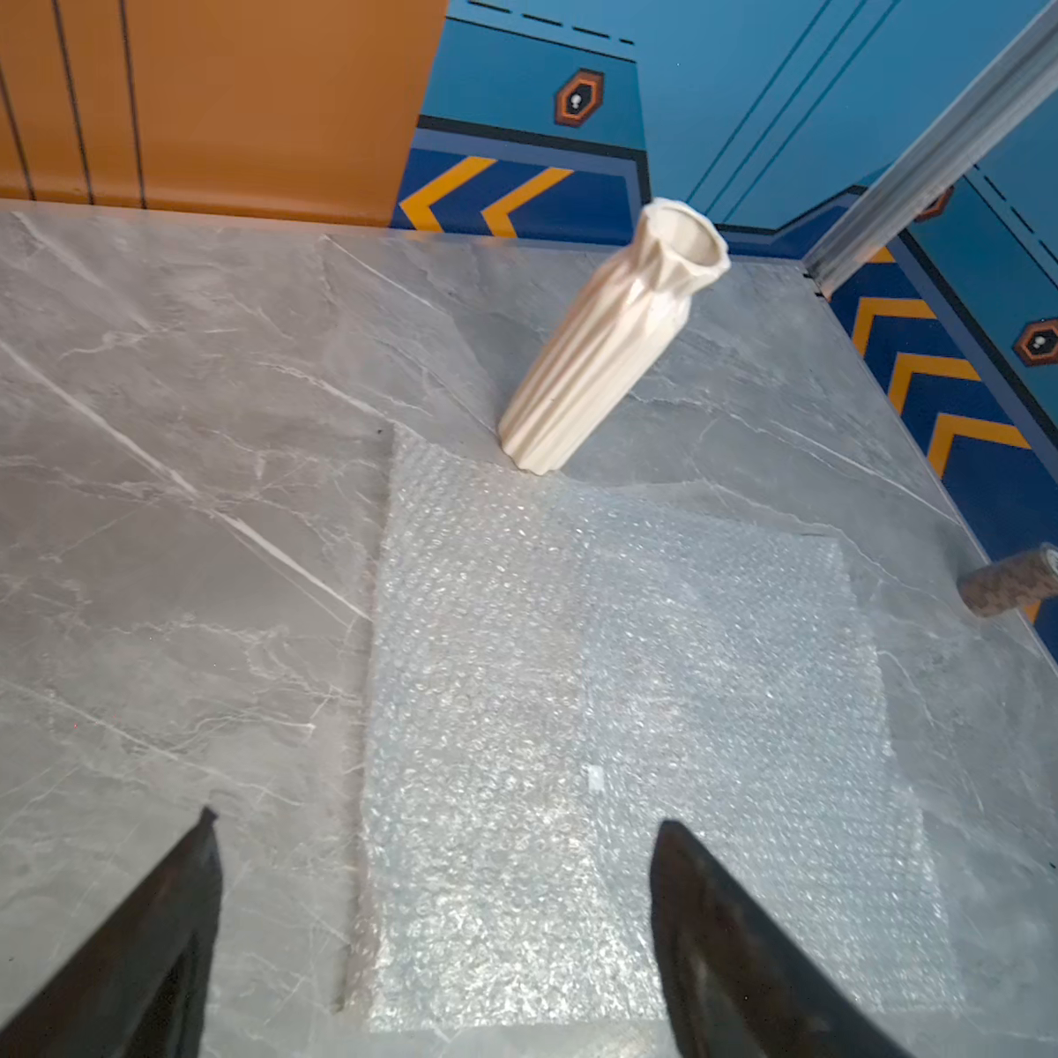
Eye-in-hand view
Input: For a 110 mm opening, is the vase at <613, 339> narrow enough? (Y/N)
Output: Y
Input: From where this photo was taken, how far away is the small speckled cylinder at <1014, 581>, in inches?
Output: 20.5
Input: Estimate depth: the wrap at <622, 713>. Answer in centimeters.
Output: 38.0
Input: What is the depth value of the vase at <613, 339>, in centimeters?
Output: 33.8
